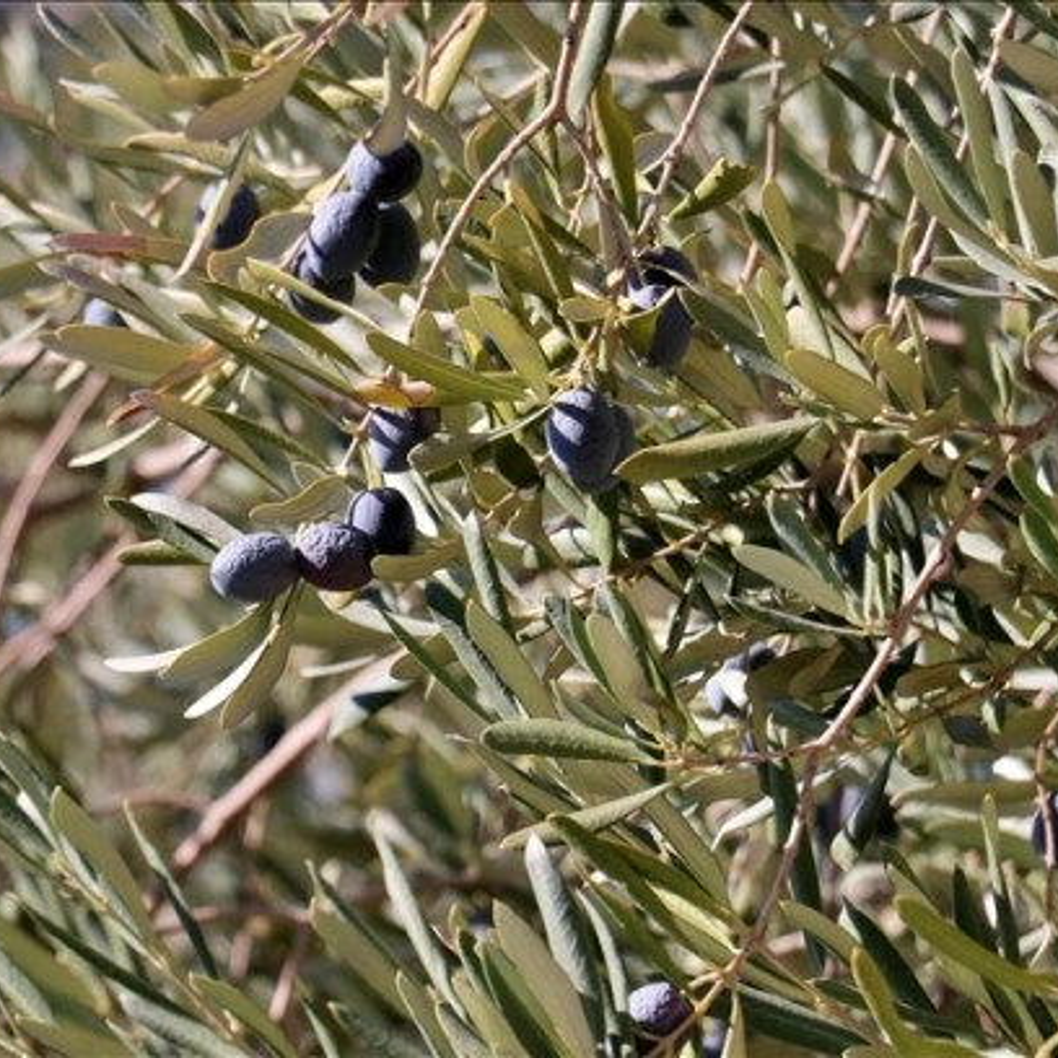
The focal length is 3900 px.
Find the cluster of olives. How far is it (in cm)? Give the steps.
Location: (317, 551)
Edges: (213, 584), (413, 519)
Size in pixels = sqrt((413 - 213)^2 + (584 - 519)^2) = 210 px
True size: about 4.0 cm
Depth = focal length * true size / size in pixels = 3900 * 4.0 / 210 = 74.3 cm
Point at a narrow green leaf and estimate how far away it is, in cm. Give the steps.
Location: (714, 449)
Edges: (618, 473), (818, 423)
Size in pixels = sqrt((818 - 618)^2 + (473 - 423)^2) = 206 px
True size: about 3.8 cm
Depth = focal length * true size / size in pixels = 3900 * 3.8 / 206 = 71.9 cm
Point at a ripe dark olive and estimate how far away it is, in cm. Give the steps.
Location: (662, 291)
Edges: (657, 247), (667, 369)
Size in pixels = sqrt((667 - 657)^2 + (369 - 247)^2) = 122 px
True size: about 2.3 cm
Depth = focal length * true size / size in pixels = 3900 * 2.3 / 122 = 73.5 cm
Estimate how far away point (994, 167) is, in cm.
77.7
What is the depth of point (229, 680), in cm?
75.8
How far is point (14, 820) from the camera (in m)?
0.855
